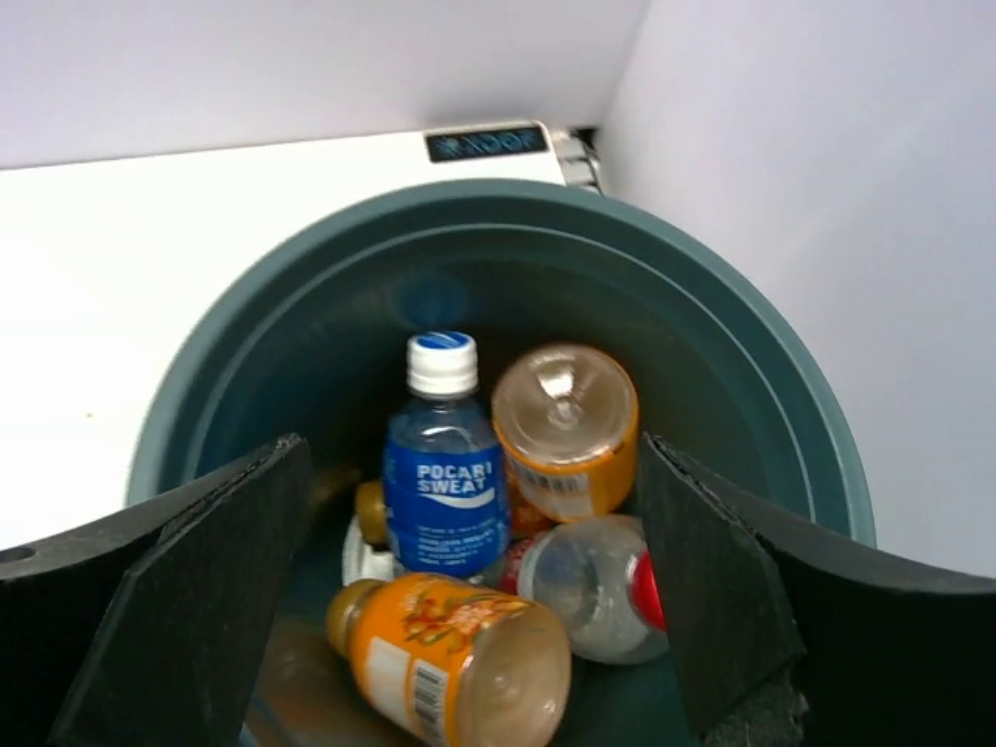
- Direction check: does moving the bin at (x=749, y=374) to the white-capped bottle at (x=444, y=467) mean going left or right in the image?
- Left.
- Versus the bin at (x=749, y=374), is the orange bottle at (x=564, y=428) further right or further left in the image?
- Left.
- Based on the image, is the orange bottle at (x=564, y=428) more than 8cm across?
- No.
